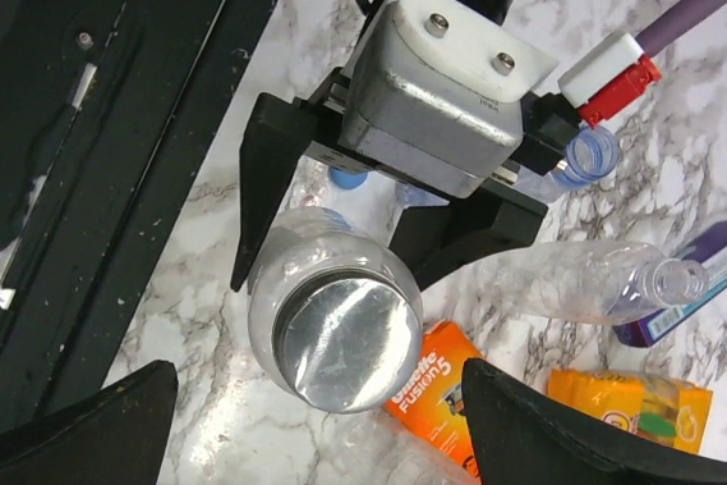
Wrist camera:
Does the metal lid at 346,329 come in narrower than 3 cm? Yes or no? No.
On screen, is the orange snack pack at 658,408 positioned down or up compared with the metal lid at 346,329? Down.
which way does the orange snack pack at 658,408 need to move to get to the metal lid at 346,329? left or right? Left.
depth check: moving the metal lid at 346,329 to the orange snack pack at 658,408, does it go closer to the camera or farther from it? Farther.
